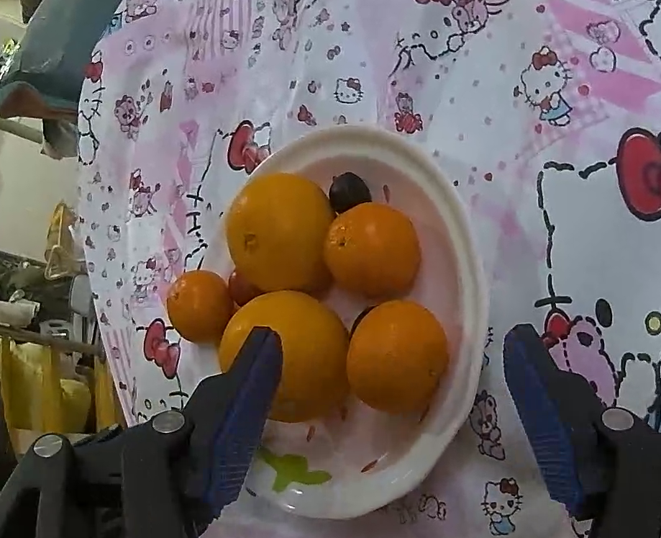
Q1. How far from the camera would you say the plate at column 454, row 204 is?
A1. approx. 16.8cm

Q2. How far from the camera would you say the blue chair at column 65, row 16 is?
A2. approx. 42.0cm

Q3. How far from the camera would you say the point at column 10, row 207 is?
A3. approx. 199.1cm

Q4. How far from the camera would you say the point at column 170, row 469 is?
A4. approx. 7.2cm

